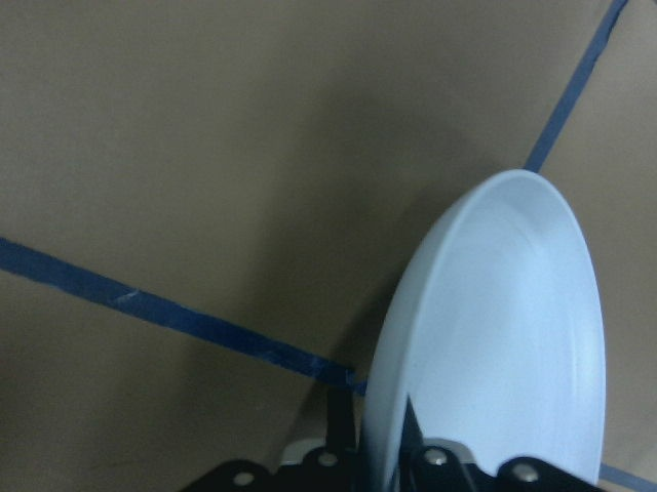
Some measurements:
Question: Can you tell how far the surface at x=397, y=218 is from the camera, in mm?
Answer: 207

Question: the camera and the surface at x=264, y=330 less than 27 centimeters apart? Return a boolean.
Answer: true

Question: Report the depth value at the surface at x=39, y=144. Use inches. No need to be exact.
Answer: 6

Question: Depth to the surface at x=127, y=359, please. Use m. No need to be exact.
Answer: 0.18

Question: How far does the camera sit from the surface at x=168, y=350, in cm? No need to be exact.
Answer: 18

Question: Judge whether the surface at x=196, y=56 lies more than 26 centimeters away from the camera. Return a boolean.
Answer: false

